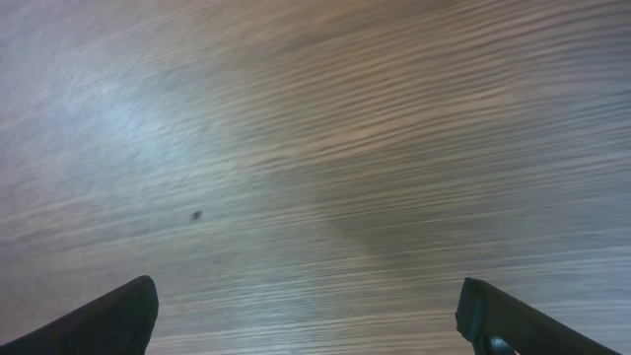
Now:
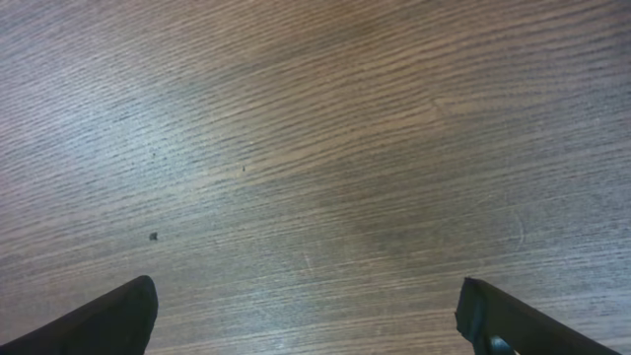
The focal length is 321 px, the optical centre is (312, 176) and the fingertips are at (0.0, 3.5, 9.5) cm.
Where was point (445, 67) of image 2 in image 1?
[534, 44]
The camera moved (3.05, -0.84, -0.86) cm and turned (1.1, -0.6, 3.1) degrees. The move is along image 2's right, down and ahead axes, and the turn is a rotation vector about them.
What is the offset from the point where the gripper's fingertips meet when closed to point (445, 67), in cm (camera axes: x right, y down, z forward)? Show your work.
In image 1: (534, 44)
Lens distortion: small
Corrected for the turn = (534, 44) rotated by (-1.1, 0.6, -3.1) degrees = (530, 38)
Parallax in x = 530 − 445 = 85 px
Pixels from centre = 530 − 312 = 218 px
Depth = (focal length × move right − pixels from centre × move ahead) ÷ parallax = (321 × 3.05 − 218 × (-0.86)) ÷ 85 = (979.05 − (-187.48)) ÷ 85 = 1166.53 ÷ 85 = 13.7 cm
Right of the camera = (x − centre x) × depth ÷ focal length = (445 − 312) × 13.7 ÷ 321 = 5.7 cm
Down from the camera = (y − centre y) × depth ÷ focal length = (67 − 176) × 13.7 ÷ 321 = -4.7 cm
Offset = (right, down, depth) − fingertips = (5.7, -4.7, 13.7) − (0.0, 3.5, 9.5) = (5.7, -8.2, 4.2) cm
Would closing now pinch that exact spot? no
